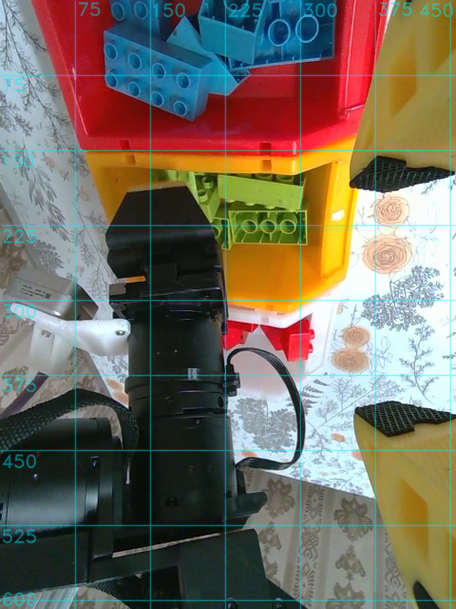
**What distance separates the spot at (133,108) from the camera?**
9.8 in

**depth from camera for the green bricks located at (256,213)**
12.1 in

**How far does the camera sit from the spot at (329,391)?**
18.4 in

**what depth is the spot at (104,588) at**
6.1 in

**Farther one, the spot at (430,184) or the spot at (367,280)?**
the spot at (367,280)

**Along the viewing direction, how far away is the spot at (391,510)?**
2.8 in

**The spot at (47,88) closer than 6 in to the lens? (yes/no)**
no

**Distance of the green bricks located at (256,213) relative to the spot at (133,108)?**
4.7 in

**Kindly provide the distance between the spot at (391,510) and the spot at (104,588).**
5.6 in

